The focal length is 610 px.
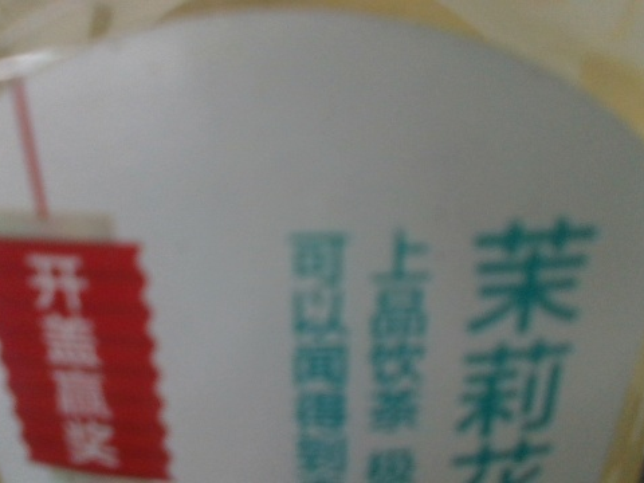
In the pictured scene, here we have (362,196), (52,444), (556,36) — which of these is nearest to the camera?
(52,444)

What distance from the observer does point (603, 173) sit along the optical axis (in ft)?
0.513

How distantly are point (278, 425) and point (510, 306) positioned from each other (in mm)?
51

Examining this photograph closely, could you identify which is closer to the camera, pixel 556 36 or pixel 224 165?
pixel 224 165

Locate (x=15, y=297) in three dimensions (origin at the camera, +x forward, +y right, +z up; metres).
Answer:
(0.126, -0.065, -0.012)

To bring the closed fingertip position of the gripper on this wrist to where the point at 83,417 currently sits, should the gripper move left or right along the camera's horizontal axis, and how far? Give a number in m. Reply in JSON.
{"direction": "left", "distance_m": 0.034}

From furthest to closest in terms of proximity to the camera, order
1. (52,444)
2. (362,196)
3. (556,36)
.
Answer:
(556,36) > (362,196) > (52,444)

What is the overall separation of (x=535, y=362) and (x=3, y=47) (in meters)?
0.140

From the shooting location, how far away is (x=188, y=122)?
120mm

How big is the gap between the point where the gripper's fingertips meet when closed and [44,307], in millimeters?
59

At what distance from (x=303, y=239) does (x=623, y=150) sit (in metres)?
0.107

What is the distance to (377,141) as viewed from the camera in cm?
11.6

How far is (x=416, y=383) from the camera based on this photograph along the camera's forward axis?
10.7 centimetres

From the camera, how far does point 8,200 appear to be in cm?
12.9

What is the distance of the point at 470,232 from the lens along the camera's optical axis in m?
0.115

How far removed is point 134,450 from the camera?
0.320 feet

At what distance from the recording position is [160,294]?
11.3 cm

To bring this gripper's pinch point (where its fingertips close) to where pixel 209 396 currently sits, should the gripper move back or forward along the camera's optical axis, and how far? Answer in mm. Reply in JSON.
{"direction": "back", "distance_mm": 18}

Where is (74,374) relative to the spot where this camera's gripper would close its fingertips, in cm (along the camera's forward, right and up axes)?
(0.5, -5.0, 0.2)

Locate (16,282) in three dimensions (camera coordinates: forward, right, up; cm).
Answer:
(12.6, -6.4, -0.9)

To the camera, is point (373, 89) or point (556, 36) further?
point (556, 36)

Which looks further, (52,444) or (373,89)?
(373,89)

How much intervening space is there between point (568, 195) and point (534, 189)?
0.61 inches

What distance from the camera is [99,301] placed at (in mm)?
119

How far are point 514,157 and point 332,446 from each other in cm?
7.3

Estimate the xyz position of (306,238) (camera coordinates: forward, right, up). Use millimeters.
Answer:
(107, -3, 1)

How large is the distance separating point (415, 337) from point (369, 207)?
24 mm
